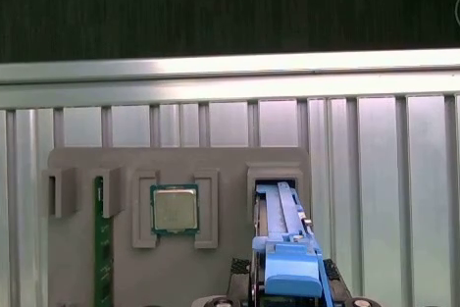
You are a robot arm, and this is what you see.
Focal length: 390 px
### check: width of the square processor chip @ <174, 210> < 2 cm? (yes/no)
no

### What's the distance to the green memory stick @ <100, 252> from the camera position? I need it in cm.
28.4

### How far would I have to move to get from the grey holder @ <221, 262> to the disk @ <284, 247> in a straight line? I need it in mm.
179

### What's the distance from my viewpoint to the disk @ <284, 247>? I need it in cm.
14.1

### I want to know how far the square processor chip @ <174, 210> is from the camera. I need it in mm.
291

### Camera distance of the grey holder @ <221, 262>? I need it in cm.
30.1

